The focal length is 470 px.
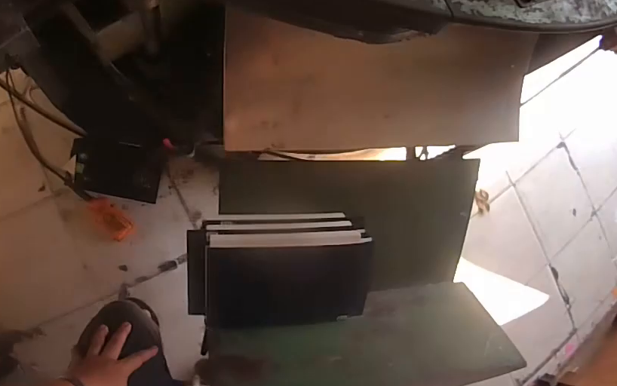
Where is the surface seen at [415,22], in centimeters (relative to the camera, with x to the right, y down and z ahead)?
(9.3, -13.8, 36.5)

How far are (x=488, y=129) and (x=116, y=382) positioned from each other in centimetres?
62.8

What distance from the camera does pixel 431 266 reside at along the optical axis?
31.57 inches

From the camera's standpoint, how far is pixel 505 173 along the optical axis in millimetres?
1289

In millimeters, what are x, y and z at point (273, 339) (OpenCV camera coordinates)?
(-46, 219, 672)

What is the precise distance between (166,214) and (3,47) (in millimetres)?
799

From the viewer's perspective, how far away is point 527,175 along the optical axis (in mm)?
1320

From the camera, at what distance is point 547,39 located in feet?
1.956

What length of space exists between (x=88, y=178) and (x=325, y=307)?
2.241 feet

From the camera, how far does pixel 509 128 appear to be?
26.17 inches

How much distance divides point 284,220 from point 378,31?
0.382 meters

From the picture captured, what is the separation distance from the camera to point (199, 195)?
1.127m

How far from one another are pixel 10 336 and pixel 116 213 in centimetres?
42.3

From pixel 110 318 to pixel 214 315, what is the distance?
6.49 inches

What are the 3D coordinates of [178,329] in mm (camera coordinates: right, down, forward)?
(-299, 336, 1064)

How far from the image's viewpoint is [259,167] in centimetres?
68.6

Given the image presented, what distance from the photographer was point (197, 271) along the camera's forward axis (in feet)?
2.156

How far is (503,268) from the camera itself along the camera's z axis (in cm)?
124.9
